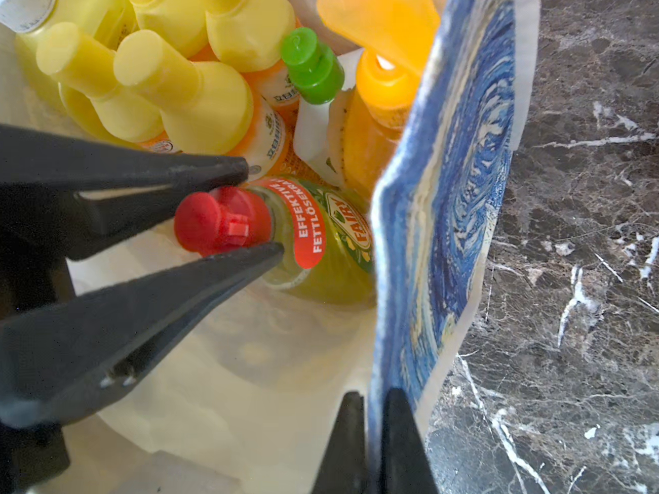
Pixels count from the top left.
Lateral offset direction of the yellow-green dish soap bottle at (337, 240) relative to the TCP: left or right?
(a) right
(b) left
b

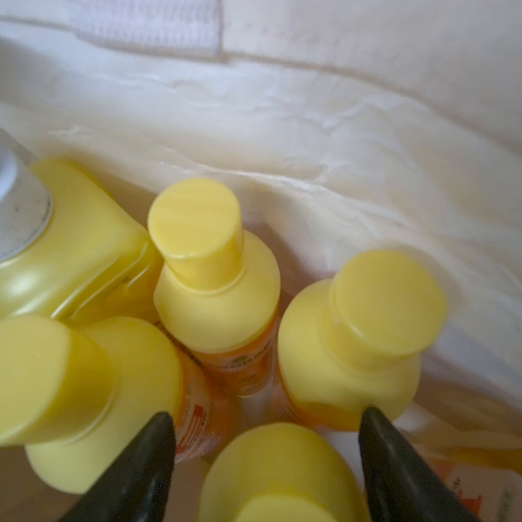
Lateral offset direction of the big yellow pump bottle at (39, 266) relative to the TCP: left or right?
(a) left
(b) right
a

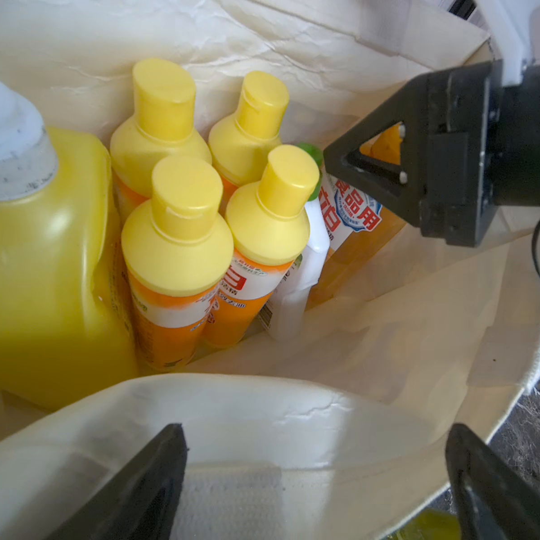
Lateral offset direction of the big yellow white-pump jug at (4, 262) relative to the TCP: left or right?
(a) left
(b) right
a

